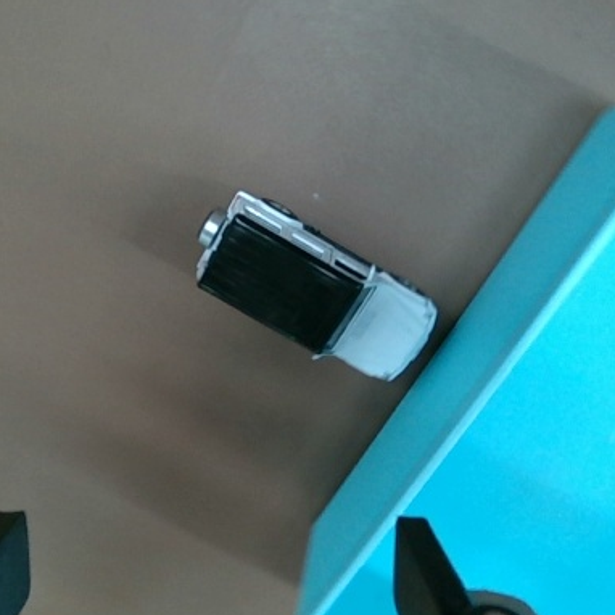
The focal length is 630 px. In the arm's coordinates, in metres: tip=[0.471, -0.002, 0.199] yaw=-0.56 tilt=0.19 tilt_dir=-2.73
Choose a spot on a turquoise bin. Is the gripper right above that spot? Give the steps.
Turquoise bin: pixel (578, 443)
Spot straight below the gripper: (273, 316)
Gap right in the picture ≈ 0.177 m
Gap up in the picture ≈ -0.074 m
Picture right, in the arm's axes = (cos(yaw), sin(yaw)) = (cos(-0.56), sin(-0.56)) = (0.847, -0.531)
Picture up, in the arm's axes = (-sin(yaw), cos(yaw)) = (0.531, 0.847)
Move = gap right × picture right + gap up × picture up = 0.177 × (0.847, -0.531) + (-0.074) × (0.531, 0.847) = (0.111, -0.157) m
Goal = tip + move = (0.471, -0.002) + (0.111, -0.157) = (0.582, -0.159) m
Length of the move = √(0.111² + (-0.157)²) = 0.192 m
Lined up (within 0.02 m)? 0.192 ≥ 0.02, so no
